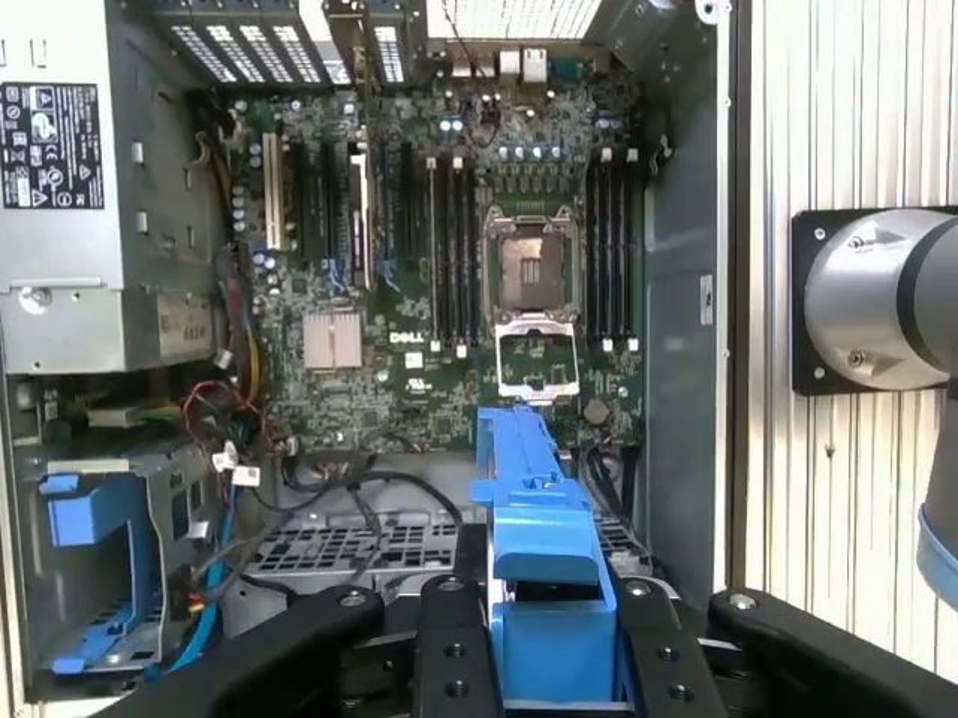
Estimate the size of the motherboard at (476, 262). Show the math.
True span ≈ 30.3 cm
Edge pixels: (254, 270), (641, 257)
Span in pixels = √((641 - 254)² + (270 - 257)²) = 387 px
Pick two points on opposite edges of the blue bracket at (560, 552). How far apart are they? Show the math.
True span ≈ 1.9 cm
Edge pixels: (491, 563), (599, 546)
Span in pixels = √((599 - 491)² + (563 - 546)²) = 109 px
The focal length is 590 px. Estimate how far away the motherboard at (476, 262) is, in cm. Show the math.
Distance from the camera = focal length · true span / span in pixels = 590 · 30.3 / 387 = 46.2 cm
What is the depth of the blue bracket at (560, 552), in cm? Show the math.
Distance from the camera = focal length · true span / span in pixels = 590 · 1.9 / 109 = 10.3 cm
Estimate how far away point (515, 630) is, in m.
0.095
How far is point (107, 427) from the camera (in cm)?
37.3
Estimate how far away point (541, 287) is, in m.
0.467
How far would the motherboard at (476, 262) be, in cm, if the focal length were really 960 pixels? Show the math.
Distance from the camera = focal length · true span / span in pixels = 960 · 30.3 / 387 = 75.2 cm
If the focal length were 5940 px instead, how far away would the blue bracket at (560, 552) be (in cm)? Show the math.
Distance from the camera = focal length · true span / span in pixels = 5940 · 1.9 / 109 = 103.5 cm
